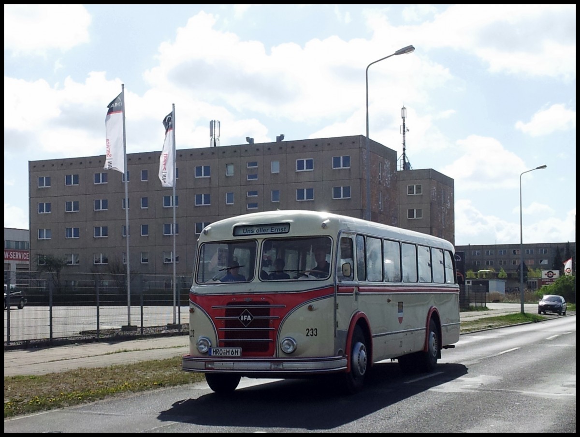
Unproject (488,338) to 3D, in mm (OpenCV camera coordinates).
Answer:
(6873, 4144, 27844)

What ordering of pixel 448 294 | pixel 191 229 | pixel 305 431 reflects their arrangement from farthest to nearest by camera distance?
pixel 191 229
pixel 448 294
pixel 305 431

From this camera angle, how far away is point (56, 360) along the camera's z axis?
17.8 m

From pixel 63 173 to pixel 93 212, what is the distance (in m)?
5.09

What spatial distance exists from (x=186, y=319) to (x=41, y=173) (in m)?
53.1

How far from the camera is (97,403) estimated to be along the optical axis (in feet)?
38.7

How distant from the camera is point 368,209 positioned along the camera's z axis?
27.4 m

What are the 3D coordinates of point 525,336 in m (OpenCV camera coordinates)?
(8.42, 4.21, 28.73)

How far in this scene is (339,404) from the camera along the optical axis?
11.2 meters

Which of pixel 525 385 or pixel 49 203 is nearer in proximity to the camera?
pixel 525 385

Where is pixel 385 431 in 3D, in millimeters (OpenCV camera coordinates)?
(1058, 2349, 8867)

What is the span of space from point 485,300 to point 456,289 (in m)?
45.8

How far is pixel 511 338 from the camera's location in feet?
90.1

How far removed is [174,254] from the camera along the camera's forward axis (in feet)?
112

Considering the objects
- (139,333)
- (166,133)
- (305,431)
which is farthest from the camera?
(166,133)

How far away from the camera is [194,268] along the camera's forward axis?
13.2 m

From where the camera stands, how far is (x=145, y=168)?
76.4m

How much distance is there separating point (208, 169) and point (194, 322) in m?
63.3

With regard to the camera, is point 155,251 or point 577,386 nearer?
point 577,386

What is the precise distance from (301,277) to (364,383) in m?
2.86

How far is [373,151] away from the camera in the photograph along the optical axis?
70.8m

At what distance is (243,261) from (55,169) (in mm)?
70674

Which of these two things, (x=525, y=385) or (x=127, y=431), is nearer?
(x=127, y=431)
